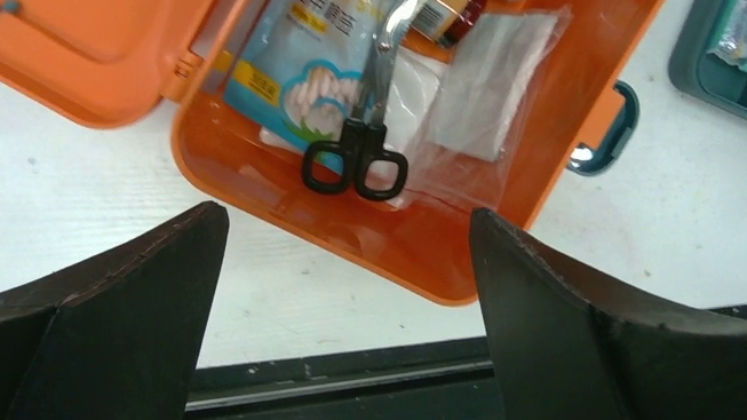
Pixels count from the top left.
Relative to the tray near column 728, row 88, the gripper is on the left.
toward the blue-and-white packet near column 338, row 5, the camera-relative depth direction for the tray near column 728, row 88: closer
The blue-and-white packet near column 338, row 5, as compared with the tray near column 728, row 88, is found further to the left in the image.
